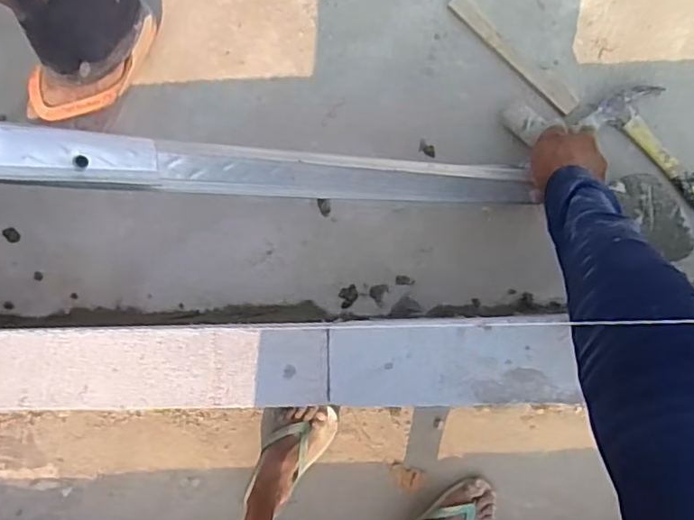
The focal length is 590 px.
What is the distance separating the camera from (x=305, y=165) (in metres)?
0.476

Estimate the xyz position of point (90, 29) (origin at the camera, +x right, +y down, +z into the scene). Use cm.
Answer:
(-27.2, -24.6, 65.5)

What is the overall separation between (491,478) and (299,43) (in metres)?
0.899

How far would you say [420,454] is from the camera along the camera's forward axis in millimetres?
1196

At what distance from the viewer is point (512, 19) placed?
0.731 m

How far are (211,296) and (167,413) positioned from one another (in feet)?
2.003

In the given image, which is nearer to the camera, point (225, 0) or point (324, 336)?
point (324, 336)

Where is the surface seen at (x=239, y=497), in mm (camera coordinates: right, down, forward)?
(-224, 500, 1242)

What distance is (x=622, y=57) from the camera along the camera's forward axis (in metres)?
0.715

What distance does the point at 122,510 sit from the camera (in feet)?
4.137

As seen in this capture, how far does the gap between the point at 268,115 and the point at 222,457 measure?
0.786m

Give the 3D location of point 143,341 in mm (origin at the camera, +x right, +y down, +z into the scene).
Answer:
(-186, 75, 552)

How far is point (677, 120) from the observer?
0.699 meters

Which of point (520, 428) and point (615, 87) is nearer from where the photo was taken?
point (615, 87)

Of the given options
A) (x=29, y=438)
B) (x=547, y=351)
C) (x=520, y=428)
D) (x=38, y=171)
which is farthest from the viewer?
(x=29, y=438)

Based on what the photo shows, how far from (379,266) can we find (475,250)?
0.390 ft

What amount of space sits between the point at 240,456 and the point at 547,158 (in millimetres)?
934

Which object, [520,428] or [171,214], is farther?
[520,428]

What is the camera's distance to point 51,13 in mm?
605

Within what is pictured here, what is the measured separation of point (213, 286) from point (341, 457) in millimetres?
616

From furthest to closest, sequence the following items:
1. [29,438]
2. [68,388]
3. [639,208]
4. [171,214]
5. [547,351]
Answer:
[29,438], [171,214], [639,208], [68,388], [547,351]

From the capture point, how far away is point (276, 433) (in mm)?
1194

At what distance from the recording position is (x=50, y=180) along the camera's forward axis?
1.193 ft
